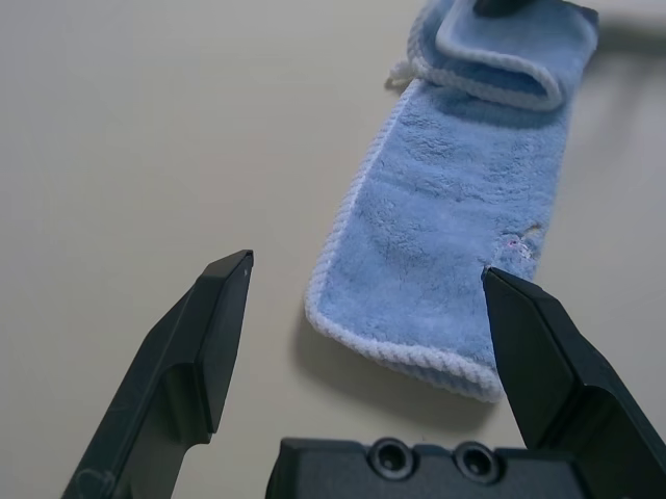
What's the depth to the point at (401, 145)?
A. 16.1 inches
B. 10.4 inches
B
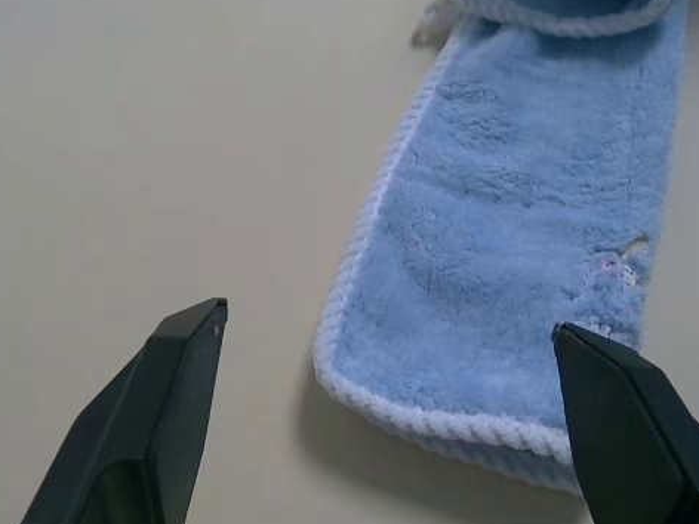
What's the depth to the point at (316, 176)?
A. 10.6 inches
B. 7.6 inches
A
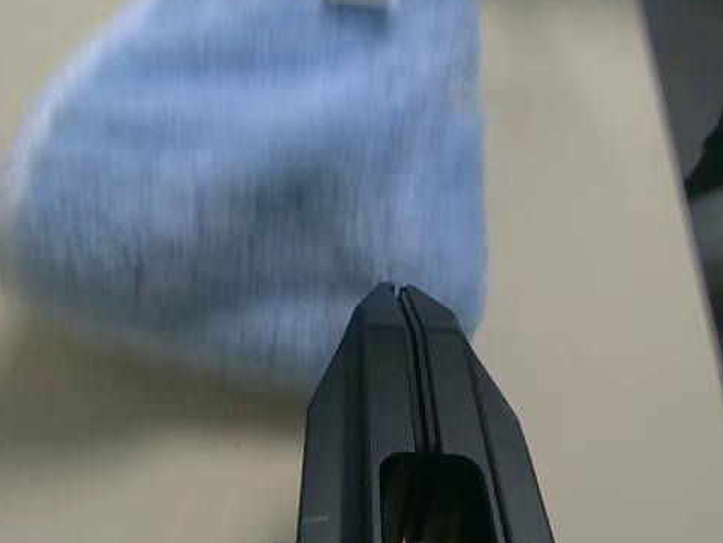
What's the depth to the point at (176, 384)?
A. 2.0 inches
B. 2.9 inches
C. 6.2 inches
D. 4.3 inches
C
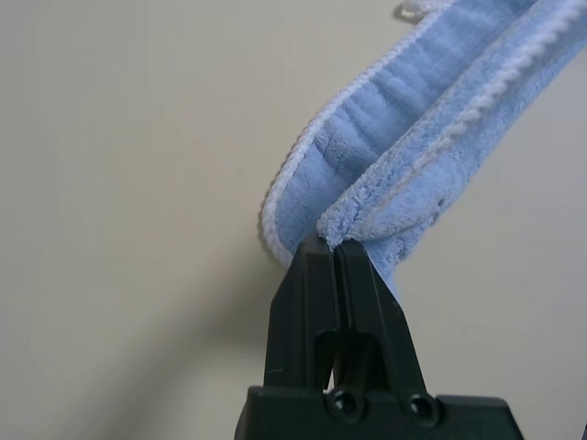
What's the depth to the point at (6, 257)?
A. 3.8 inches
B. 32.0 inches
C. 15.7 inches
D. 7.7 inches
D
